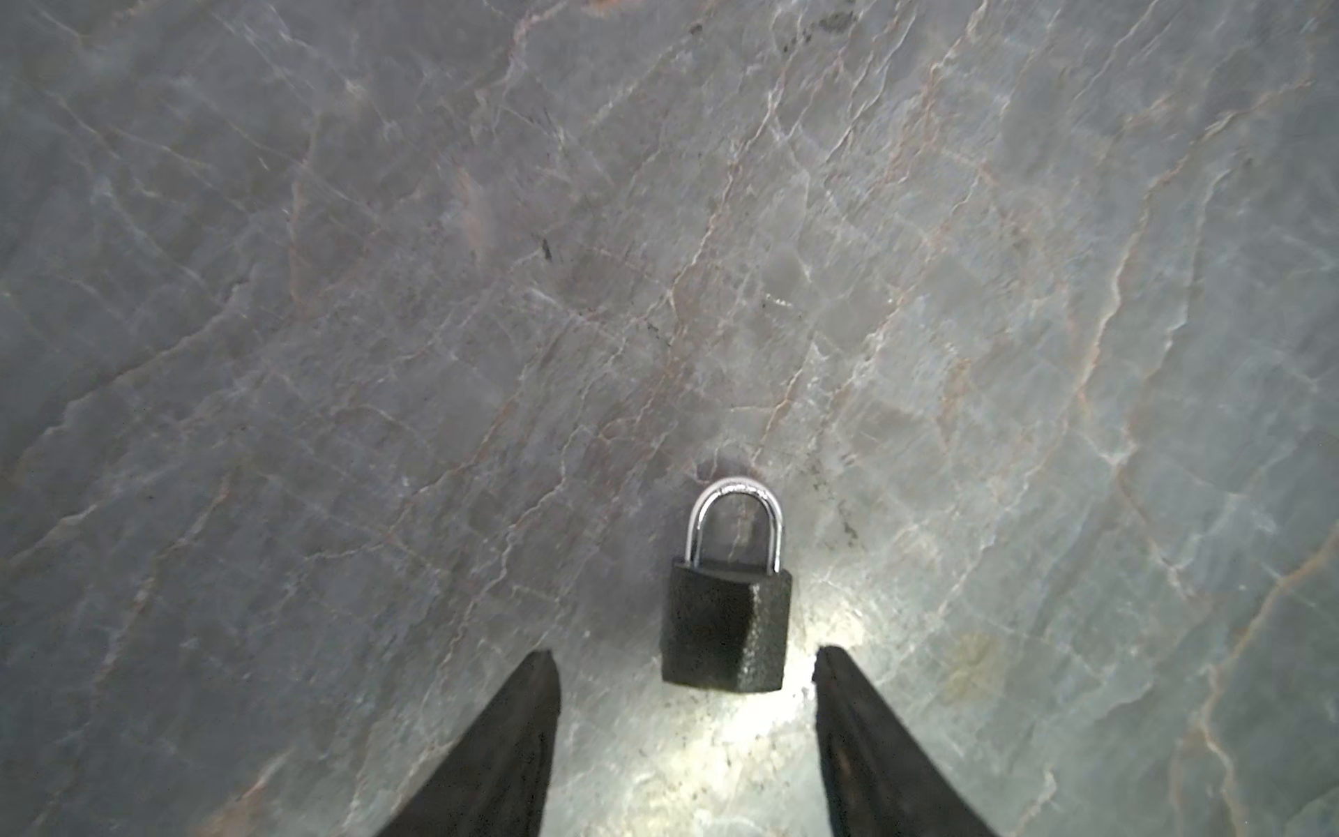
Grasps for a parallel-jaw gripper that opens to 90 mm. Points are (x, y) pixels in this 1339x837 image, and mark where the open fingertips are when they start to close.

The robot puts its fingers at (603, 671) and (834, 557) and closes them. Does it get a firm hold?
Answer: Yes

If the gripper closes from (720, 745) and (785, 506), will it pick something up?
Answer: Yes

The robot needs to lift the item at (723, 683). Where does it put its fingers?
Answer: [[626, 606], [823, 628]]

